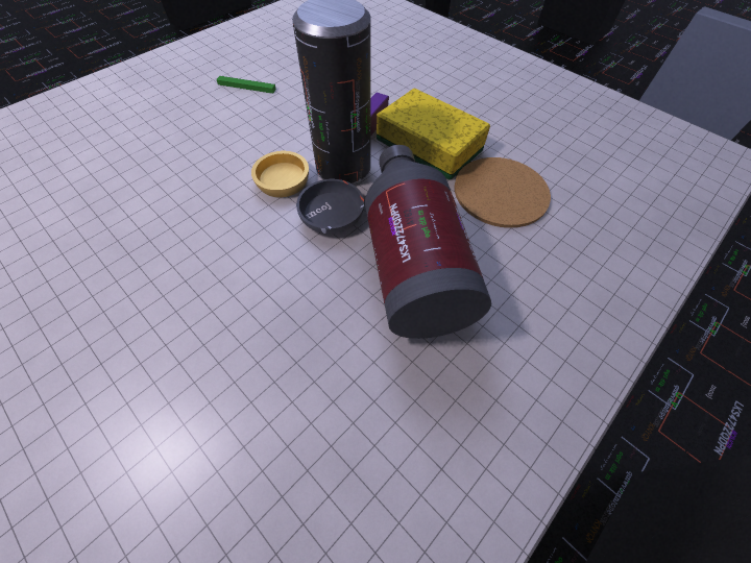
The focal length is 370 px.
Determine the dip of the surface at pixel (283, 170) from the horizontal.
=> 0 deg
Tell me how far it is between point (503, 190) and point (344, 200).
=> 14.6 cm
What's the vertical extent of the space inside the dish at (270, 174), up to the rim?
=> 0.9 cm
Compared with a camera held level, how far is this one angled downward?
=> 58 deg
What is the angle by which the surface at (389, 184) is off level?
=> 32 deg
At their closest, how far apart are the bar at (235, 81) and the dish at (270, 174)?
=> 11.8 cm
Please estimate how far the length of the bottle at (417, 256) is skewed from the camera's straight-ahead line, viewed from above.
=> 10 deg
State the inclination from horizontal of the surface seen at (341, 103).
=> 90 deg
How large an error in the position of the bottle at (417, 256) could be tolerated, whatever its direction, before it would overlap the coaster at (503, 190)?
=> 3.3 cm
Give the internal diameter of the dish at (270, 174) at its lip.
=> 4.5 cm
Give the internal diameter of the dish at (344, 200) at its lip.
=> 5.3 cm
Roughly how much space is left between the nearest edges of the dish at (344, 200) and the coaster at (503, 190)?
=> 8.7 cm
